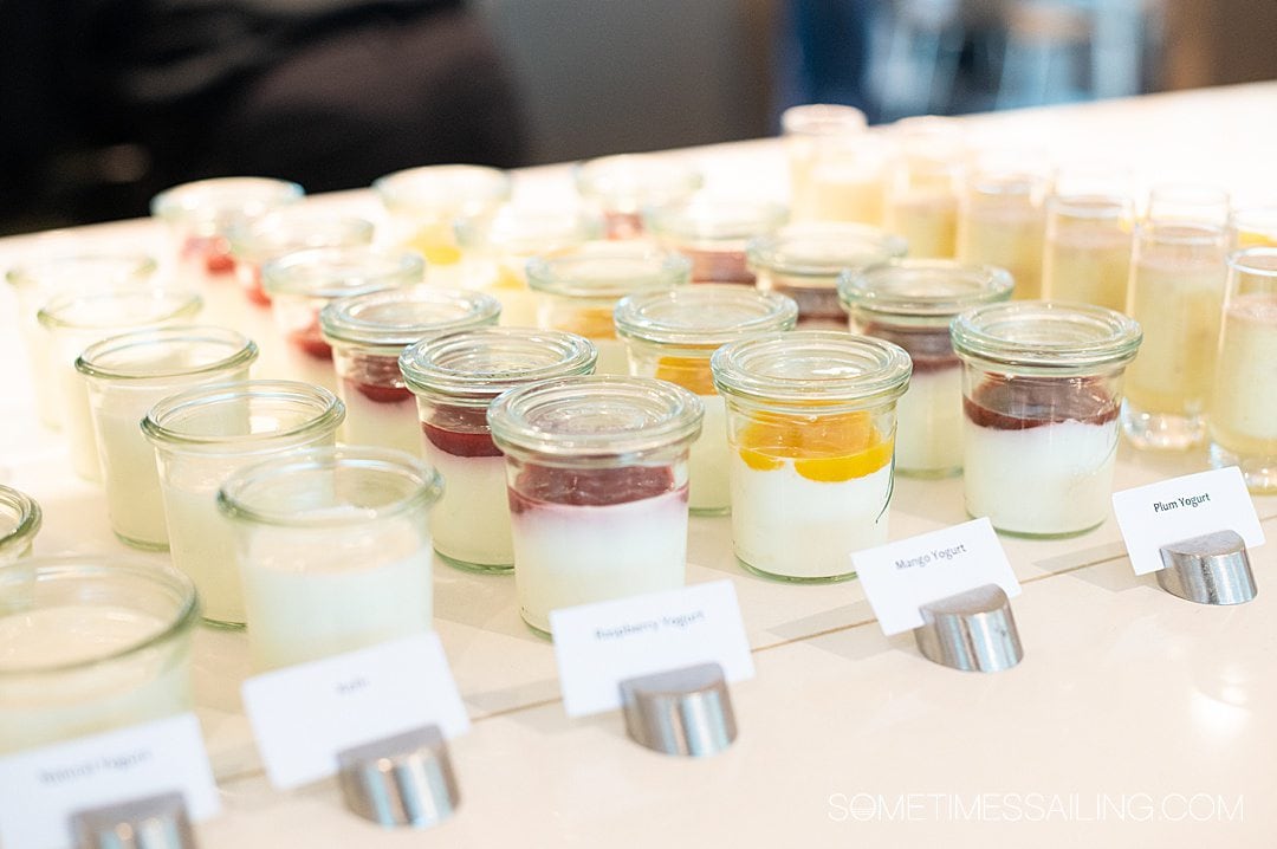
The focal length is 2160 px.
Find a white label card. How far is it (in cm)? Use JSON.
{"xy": [350, 705], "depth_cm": 63.7}
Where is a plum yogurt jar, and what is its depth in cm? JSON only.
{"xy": [1041, 412], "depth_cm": 76.9}
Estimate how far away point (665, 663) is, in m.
0.67
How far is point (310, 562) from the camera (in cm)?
66.0
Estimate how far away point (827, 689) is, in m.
0.69
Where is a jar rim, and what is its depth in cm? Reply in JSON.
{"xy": [330, 461], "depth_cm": 69.2}
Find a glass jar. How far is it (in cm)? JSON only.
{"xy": [595, 487], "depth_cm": 69.1}
